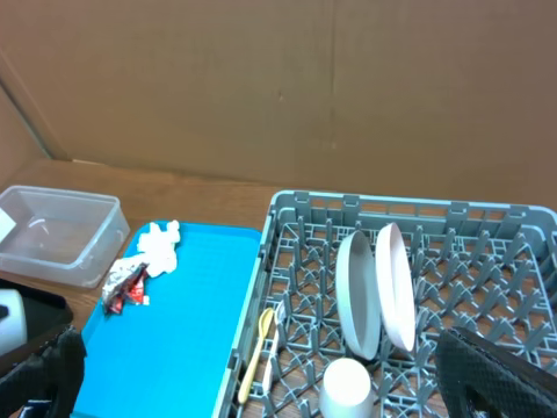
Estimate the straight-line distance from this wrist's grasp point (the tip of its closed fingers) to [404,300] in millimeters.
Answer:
526

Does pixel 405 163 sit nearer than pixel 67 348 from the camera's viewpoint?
No

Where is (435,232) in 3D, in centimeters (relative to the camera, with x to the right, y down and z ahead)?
(29.6, 4.5, 72.7)

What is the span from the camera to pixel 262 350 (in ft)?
1.987

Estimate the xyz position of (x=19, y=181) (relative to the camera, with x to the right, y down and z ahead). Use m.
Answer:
(-0.740, -0.078, 1.028)

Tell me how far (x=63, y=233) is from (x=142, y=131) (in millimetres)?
309

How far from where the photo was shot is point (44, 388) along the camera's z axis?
77mm

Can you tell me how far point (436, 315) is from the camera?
2.077 ft

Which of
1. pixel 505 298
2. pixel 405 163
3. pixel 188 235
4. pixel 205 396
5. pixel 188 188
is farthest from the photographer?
pixel 188 188

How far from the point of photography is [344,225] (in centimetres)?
76.1

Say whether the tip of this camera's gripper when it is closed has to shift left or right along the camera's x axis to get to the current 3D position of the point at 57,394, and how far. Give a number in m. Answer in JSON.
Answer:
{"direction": "left", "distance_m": 0.044}

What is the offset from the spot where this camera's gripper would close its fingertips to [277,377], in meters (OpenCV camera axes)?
(0.004, 0.228, 0.491)

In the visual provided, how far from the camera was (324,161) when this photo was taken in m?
0.824

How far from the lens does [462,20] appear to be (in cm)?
55.2

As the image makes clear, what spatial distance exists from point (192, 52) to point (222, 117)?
148mm

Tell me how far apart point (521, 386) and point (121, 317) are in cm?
74.0

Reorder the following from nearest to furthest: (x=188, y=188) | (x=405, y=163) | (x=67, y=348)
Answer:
(x=67, y=348)
(x=405, y=163)
(x=188, y=188)

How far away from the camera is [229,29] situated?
2.155 feet

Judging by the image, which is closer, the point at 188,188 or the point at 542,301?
the point at 542,301

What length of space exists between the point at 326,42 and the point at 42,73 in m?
0.700

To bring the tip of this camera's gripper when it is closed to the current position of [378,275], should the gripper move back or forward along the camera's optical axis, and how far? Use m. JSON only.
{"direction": "forward", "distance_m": 0.401}

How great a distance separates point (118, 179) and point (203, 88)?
391 mm

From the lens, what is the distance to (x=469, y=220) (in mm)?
696

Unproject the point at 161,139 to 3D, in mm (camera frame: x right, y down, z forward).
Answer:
(-289, -171, 915)

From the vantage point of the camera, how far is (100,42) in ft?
2.472

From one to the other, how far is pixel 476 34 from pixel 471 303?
0.426 m

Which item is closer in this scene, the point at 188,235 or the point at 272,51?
the point at 272,51
